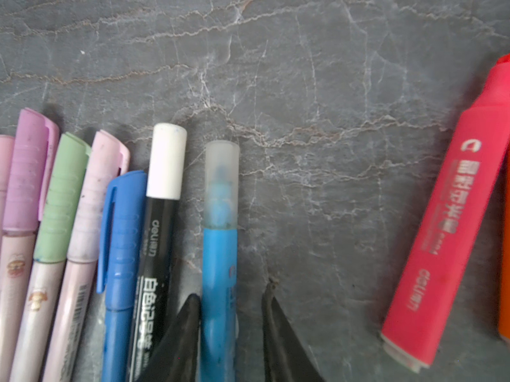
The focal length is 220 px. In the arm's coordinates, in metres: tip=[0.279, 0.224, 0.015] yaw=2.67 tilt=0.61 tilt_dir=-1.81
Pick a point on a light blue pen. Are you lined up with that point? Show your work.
Light blue pen: pixel (219, 265)
Where the gripper would land if lowered vertically: (226, 306)
Gap right in the picture ≈ -0.001 m
Gap up in the picture ≈ 0.020 m
Picture right, in the arm's axes = (cos(yaw), sin(yaw)) = (cos(2.67), sin(2.67)) = (-0.891, 0.454)
Picture up, in the arm's axes = (-sin(yaw), cos(yaw)) = (-0.454, -0.891)
Move = gap right * picture right + gap up * picture up = -0.001 * (-0.891, 0.454) + 0.020 * (-0.454, -0.891) = (-0.008, -0.018) m
Target = tip + move = (0.279, 0.224) + (-0.008, -0.018) = (0.271, 0.206) m
Length of the move = sqrt((-0.008)^2 + (-0.018)^2) = 0.01970 m
Lined up (within 0.02 m)? 0.01970 < 0.02, so yes
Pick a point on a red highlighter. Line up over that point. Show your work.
Red highlighter: pixel (458, 211)
Where the gripper would land if lowered vertically: (226, 306)
Gap right in the picture ≈ 0.089 m
Gap up in the picture ≈ 0.039 m
Picture right, in the arm's axes = (cos(yaw), sin(yaw)) = (cos(2.67), sin(2.67)) = (-0.891, 0.454)
Picture up, in the arm's axes = (-sin(yaw), cos(yaw)) = (-0.454, -0.891)
Move = gap right * picture right + gap up * picture up = 0.089 * (-0.891, 0.454) + 0.039 * (-0.454, -0.891) = (-0.097, 0.006) m
Target = tip + move = (0.279, 0.224) + (-0.097, 0.006) = (0.182, 0.230) m
Length of the move = sqrt((-0.097)^2 + 0.006^2) = 0.097 m
Already lined up (within 0.02 m)? 0.097 >= 0.02, so no
